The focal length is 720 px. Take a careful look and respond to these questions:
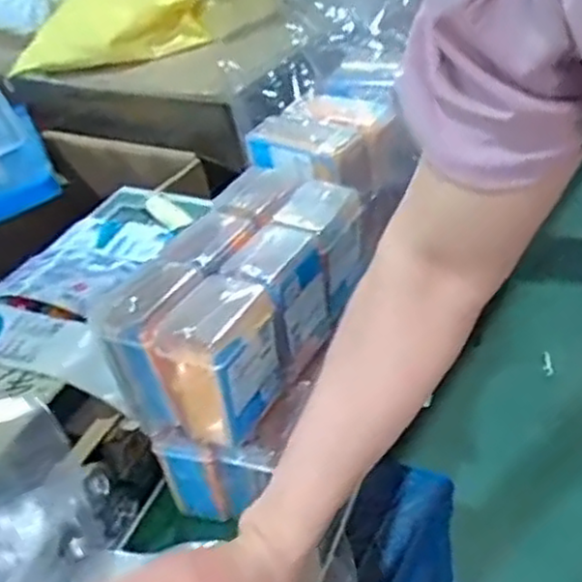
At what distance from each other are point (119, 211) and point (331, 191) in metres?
0.271

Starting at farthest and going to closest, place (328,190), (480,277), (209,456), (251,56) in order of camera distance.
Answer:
(251,56) > (328,190) > (209,456) > (480,277)

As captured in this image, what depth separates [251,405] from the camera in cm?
53.8

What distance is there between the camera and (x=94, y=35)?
44.87 inches

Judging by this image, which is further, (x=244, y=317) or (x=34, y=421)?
(x=34, y=421)

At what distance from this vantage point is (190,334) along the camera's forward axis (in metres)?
0.489

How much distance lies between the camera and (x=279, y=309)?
21.44 inches

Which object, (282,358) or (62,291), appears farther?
(62,291)

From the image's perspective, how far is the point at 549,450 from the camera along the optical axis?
1.331 m

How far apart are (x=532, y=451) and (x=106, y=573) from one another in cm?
104.7

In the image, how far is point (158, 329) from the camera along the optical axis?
0.504 meters

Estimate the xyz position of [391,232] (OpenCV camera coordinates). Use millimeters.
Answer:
(63, -36, 449)

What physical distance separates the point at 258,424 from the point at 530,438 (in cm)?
99.9

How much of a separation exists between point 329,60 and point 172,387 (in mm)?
388

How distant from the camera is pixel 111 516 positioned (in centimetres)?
62.1

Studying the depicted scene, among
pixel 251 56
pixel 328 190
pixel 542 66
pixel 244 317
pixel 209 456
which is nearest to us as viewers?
pixel 542 66

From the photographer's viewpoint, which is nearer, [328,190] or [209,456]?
[209,456]

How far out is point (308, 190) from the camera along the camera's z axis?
0.634m

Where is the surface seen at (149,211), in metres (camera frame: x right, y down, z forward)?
(-0.144, -0.081, 0.777)

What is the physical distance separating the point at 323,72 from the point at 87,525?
1.664ft

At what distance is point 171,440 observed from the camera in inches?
22.10

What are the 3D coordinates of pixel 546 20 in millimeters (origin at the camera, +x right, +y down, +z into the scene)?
(100, -106, 277)

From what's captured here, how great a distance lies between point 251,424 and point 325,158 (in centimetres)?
25.6
